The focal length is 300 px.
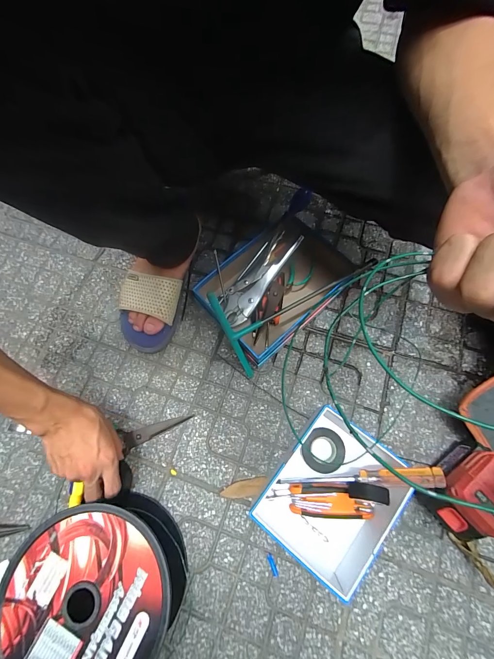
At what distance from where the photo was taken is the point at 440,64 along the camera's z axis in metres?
0.239

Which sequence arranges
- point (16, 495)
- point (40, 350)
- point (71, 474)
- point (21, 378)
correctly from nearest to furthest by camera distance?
1. point (21, 378)
2. point (71, 474)
3. point (16, 495)
4. point (40, 350)

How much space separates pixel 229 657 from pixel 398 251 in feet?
2.293

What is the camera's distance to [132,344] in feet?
1.748

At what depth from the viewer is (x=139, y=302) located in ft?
1.737

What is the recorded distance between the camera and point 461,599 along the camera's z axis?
0.403 metres

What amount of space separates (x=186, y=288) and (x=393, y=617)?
59.0 cm

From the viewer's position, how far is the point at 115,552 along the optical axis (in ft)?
1.194

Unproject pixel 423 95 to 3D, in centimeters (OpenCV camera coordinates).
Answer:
(14.8, -19.6, 25.0)

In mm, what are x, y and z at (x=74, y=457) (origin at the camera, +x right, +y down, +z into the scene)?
(-215, 160, 373)

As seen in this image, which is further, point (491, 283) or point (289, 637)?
point (289, 637)

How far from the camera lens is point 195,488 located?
46.5 cm

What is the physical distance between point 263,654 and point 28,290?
710mm

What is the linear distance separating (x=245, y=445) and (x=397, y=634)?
0.307m

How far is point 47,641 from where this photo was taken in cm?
33.5

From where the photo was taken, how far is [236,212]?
0.654 meters

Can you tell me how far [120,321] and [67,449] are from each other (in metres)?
0.253

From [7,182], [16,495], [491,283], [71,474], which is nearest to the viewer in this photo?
[491,283]

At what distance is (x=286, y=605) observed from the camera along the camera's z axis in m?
0.410

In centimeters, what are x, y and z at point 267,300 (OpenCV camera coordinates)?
(3.6, -5.3, 53.8)

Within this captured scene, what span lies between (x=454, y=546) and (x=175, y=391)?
471mm

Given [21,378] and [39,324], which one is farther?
[39,324]
